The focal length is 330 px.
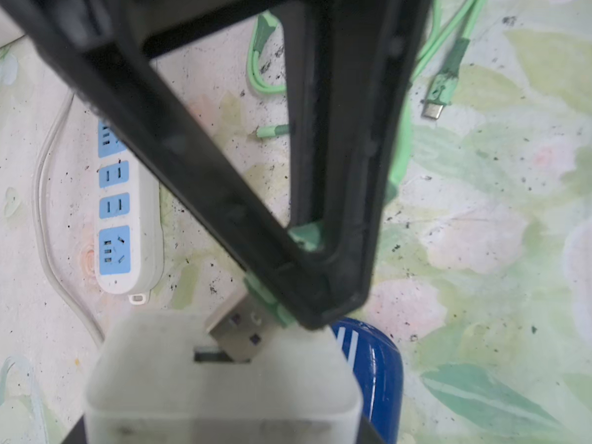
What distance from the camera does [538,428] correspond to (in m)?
0.188

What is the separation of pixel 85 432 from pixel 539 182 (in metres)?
0.216

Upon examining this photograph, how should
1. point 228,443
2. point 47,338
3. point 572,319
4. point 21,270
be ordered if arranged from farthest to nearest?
point 21,270, point 47,338, point 572,319, point 228,443

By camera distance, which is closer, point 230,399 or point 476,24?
point 230,399

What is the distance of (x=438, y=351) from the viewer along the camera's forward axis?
20.1 centimetres

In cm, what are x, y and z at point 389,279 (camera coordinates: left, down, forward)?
(-5.1, 3.1, 21.0)

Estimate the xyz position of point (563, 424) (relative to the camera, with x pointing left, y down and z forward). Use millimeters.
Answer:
(-118, 86, 185)

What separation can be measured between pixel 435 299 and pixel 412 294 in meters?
0.011

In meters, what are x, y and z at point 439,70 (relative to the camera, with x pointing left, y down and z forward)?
(-0.079, -0.081, 0.210)

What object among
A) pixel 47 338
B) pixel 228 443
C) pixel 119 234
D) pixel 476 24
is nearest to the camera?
pixel 228 443

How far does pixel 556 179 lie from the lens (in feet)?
0.632

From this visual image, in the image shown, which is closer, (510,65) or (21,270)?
(510,65)

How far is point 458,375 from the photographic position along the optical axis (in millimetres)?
198

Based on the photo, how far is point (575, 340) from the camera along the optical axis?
0.612 feet

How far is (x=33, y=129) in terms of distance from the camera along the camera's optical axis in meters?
0.335

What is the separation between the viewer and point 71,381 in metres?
0.286

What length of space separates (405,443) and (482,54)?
0.668 ft

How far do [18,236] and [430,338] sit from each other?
1.361 feet

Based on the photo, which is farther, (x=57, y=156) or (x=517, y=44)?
(x=57, y=156)

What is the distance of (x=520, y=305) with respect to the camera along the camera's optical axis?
193 millimetres

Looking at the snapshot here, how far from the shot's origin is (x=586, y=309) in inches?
7.34

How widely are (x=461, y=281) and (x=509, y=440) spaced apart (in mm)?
72

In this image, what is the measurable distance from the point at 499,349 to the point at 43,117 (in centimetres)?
44.5
